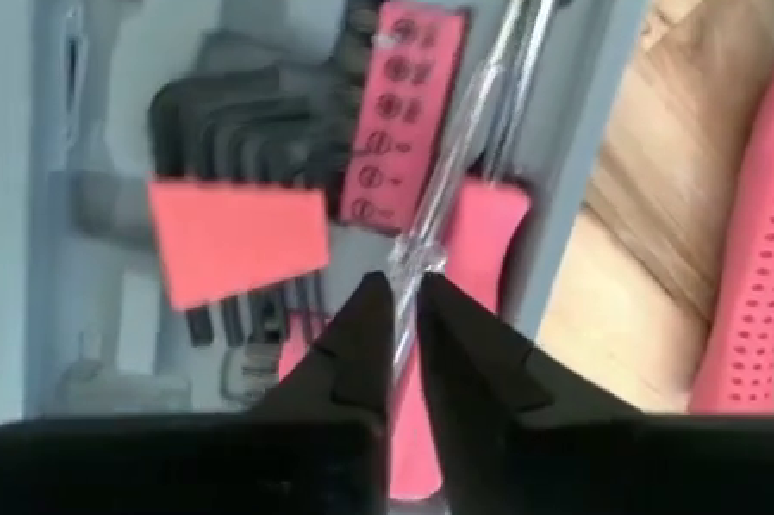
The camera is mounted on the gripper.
I need the width of the pink bit holder.
1. 1.7 in 2. 0.3 in 3. 0.8 in 4. 0.2 in
3. 0.8 in
What's the as-the-crow-flies distance from the pink-gripped hammer at [767, 216] to the pink bit holder at [395, 119]?
1. 2.3 in 2. 3.9 in
2. 3.9 in
How much does the pink bit holder measure along its longest side?
1. 3.1 in 2. 2.0 in 3. 1.3 in
2. 2.0 in
